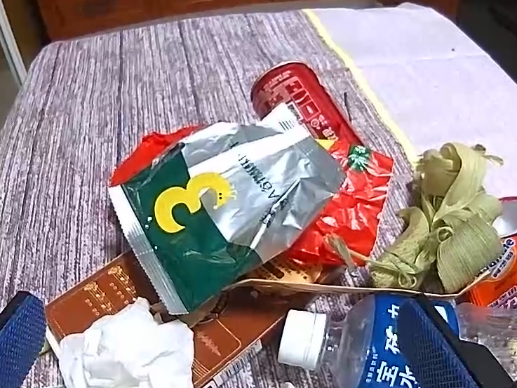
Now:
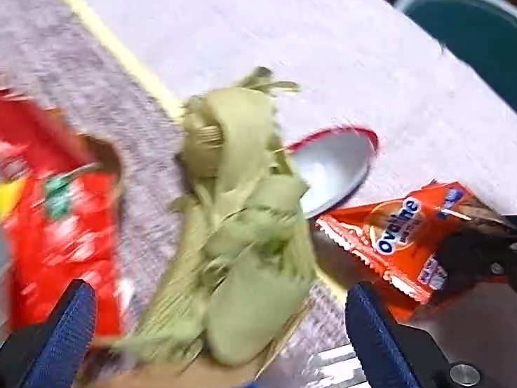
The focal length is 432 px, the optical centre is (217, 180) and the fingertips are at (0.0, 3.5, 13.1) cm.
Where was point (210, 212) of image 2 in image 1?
[431, 217]
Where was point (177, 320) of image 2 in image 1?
[405, 264]
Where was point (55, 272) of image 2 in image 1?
[344, 200]
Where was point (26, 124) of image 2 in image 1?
[337, 112]
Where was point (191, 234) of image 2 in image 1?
[418, 224]
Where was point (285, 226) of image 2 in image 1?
[488, 225]
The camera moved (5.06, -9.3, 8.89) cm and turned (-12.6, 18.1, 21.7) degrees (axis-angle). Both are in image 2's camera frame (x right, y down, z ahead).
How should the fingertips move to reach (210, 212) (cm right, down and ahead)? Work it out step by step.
In image 1: (431, 217)
Lens distortion: noticeable, but triangulation still works here
With the camera's turn undone = (431, 217) rotated by (12.6, -18.1, -21.7) degrees = (266, 72)
Parallax in y = 72 - 212 = -140 px
Pixels from centre = 72 - 180 = -108 px
Depth = (focal length × move down - pixels from centre × move ahead) / parallax = (432 × (-9.3) - (-108) × 8.89) / (-140) = (-4017.6 - (-960.12)) / (-140) = -3057.48 / (-140) = 21.8 cm
Right of the camera = (x - centre x) × depth / focal length = (210 - 217) × 21.8 / 432 = -0.4 cm
Down from the camera = (y - centre y) × depth / focal length = (212 - 180) × 21.8 / 432 = 1.6 cm
Offset = (right, down, depth) - fingertips = (-0.4, 1.6, 21.8) - (0.0, 3.5, 13.1) = (-0.4, -1.9, 8.7) cm
Would the fingertips close on that exact spot? no
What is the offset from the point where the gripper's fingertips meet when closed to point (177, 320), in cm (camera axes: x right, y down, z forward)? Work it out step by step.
In image 1: (405, 264)
Lens distortion: noticeable, but triangulation still works here
With the camera's turn undone = (405, 264) rotated by (12.6, -18.1, -21.7) degrees = (259, 122)
Parallax in y = 122 - 320 = -198 px
Pixels from centre = 122 - 180 = -58 px
Depth = (focal length × move down - pixels from centre × move ahead) / parallax = (432 × (-9.3) - (-58) × 8.89) / (-198) = (-4017.6 - (-515.62)) / (-198) = -3501.98 / (-198) = 17.7 cm
Right of the camera ≈ -1.7 cm
Down from the camera ≈ 6.0 cm
Offset = (right, down, depth) - fingertips = (-1.7, 6.0, 17.7) - (0.0, 3.5, 13.1) = (-1.7, 2.5, 4.6) cm
Would the fingertips close on that exact spot? no
